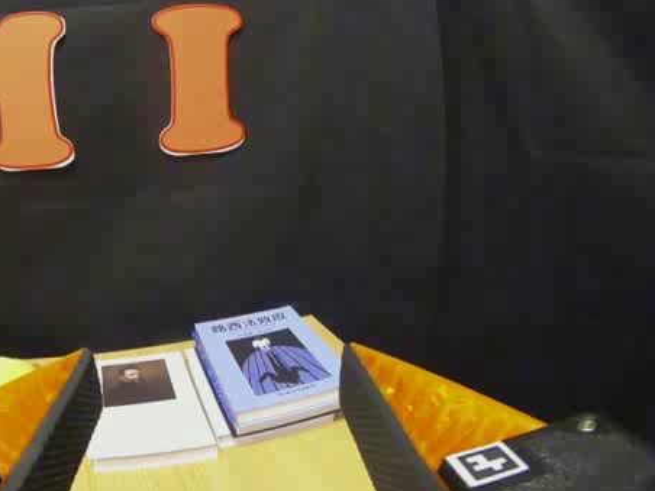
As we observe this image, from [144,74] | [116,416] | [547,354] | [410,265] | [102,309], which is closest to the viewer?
[116,416]

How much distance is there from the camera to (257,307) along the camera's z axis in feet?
3.063

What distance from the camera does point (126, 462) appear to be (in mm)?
459

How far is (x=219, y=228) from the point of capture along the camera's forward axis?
0.854 meters

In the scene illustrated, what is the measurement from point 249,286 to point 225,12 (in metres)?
0.592

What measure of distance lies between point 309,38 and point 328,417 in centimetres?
73.6

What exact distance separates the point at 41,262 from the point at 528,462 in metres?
0.836

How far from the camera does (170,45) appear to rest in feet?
2.328

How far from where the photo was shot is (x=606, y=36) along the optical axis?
67.6cm

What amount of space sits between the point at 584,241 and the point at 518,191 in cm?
18.2

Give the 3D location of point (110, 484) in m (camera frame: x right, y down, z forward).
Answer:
(-0.217, 0.329, 0.441)

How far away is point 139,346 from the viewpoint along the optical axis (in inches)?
33.63

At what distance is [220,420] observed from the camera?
1.774ft

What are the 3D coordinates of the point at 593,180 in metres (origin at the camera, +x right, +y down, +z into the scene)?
(0.500, -0.107, 0.780)

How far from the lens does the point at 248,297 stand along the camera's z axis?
920 mm

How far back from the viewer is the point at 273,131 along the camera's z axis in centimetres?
84.1

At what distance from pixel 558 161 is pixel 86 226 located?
0.872 m

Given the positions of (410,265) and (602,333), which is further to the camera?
(410,265)

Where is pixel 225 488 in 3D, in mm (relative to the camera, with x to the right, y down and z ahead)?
(-91, 318, 461)

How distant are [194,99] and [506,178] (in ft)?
2.073

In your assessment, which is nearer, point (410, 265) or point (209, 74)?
point (209, 74)

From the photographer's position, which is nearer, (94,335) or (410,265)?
(94,335)

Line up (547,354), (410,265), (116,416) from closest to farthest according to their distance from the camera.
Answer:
(116,416) → (547,354) → (410,265)
